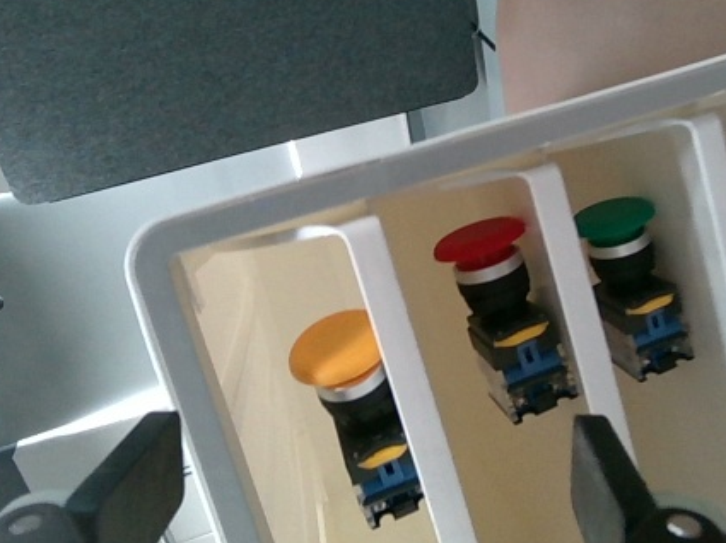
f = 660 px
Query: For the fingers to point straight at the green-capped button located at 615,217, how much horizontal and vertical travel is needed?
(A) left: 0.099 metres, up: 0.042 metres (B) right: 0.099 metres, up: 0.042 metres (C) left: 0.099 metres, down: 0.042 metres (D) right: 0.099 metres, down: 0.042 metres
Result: B
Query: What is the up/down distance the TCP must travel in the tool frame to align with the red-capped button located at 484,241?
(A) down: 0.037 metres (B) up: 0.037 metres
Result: B
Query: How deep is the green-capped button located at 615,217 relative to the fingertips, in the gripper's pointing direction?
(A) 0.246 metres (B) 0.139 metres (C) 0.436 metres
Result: B
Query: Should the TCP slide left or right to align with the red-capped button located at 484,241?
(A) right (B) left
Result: A
